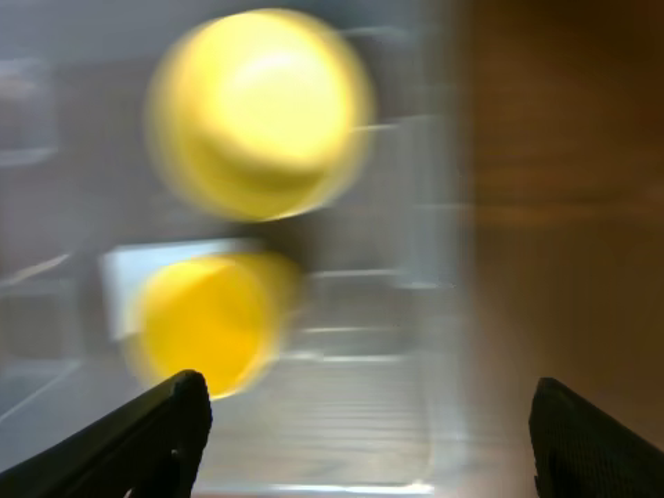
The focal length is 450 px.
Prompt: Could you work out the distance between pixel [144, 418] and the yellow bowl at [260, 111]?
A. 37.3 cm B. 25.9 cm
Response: B

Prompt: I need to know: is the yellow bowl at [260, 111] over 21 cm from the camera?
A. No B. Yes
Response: B

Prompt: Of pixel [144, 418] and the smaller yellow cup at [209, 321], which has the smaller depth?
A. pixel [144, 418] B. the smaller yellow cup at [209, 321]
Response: A

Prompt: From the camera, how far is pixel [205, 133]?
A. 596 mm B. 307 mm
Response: B

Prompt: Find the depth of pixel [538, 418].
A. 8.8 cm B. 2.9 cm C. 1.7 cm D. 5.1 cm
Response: A

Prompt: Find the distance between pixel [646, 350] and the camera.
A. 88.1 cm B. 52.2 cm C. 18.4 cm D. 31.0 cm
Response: D

